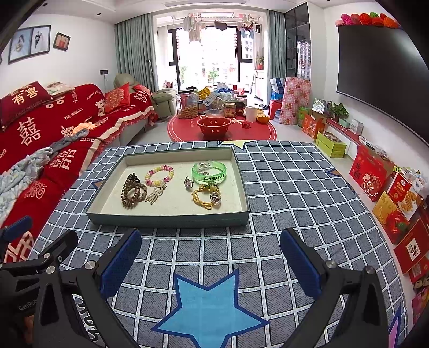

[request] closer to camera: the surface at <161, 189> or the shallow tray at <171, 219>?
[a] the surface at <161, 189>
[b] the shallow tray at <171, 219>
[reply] b
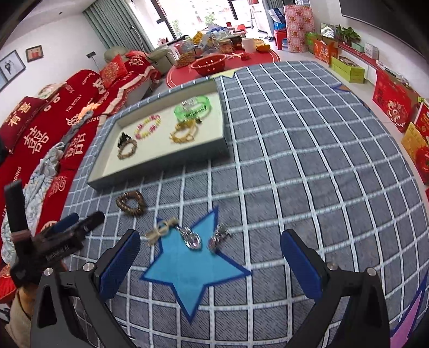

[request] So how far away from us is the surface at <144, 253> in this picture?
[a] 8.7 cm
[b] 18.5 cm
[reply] b
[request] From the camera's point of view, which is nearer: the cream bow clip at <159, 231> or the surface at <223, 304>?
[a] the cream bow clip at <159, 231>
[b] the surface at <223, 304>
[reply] b
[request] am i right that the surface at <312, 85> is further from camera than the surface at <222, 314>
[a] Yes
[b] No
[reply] a
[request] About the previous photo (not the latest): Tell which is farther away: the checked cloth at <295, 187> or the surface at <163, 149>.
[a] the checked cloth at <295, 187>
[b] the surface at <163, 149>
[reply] b
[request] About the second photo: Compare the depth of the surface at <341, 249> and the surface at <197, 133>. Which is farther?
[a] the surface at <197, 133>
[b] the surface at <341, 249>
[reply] a
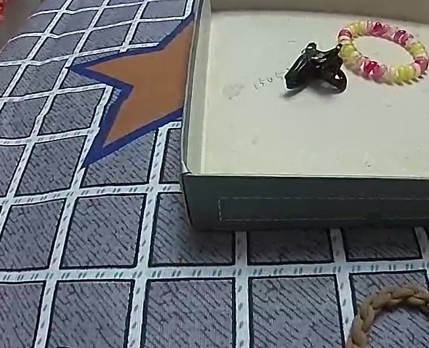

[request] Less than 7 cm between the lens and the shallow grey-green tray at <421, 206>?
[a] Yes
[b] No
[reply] b
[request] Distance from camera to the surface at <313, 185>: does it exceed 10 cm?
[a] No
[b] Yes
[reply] b
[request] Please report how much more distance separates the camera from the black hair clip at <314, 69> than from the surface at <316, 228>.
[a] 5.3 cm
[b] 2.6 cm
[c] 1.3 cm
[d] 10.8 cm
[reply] a
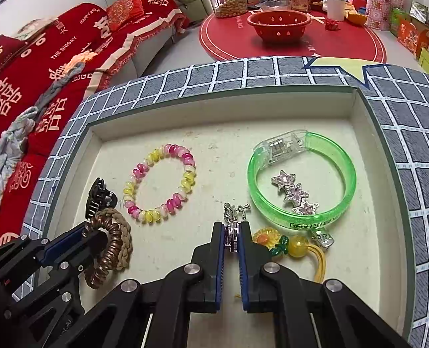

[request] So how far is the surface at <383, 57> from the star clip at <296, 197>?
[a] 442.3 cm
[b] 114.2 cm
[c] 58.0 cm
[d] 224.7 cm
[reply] c
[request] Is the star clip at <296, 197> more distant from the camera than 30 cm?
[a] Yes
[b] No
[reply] b
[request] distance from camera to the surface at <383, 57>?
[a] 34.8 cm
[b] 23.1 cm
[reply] a
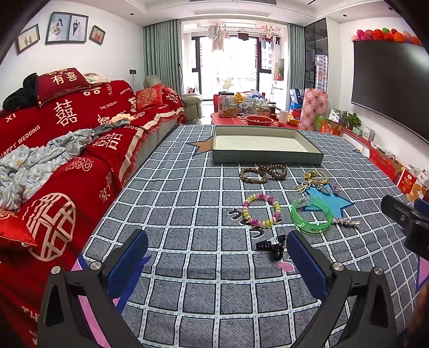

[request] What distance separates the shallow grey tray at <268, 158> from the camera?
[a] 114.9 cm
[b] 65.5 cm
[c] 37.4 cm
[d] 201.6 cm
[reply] c
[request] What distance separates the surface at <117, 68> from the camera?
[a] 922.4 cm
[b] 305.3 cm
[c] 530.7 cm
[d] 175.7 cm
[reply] d
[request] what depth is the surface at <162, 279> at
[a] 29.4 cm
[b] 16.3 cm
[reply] b
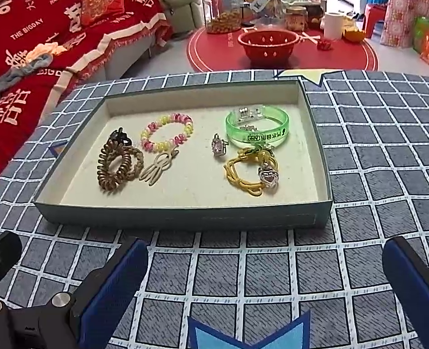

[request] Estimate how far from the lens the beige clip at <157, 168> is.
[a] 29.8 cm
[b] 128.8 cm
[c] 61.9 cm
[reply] a
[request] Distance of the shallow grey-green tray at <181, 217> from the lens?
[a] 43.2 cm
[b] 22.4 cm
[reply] b
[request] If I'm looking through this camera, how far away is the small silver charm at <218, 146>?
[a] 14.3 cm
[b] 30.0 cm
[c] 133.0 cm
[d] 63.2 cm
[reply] b
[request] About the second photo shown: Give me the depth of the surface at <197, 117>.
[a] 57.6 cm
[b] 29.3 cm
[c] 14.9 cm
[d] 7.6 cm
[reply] b
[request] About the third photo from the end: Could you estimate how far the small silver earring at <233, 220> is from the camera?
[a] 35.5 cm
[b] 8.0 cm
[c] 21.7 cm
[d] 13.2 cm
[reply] d
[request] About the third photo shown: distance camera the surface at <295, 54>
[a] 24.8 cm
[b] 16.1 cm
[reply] a
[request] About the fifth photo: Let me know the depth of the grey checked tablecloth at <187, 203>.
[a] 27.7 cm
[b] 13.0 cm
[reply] a
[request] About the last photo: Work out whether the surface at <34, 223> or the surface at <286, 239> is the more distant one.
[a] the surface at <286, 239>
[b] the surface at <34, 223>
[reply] b
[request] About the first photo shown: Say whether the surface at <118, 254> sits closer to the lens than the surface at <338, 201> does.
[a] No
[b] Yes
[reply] b
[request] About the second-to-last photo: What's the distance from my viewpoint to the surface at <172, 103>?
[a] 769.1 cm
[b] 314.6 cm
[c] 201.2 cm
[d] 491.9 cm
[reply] c
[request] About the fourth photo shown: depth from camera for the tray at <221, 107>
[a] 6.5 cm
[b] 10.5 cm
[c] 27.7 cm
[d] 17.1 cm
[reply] d
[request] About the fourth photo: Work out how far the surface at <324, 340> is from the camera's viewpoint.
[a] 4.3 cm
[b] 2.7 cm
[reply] a
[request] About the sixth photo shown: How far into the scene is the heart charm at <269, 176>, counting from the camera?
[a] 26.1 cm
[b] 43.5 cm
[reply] a
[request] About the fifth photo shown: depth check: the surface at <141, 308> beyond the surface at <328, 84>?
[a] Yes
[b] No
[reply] b
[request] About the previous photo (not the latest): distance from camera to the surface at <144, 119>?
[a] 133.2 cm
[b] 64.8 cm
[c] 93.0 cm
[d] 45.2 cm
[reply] a
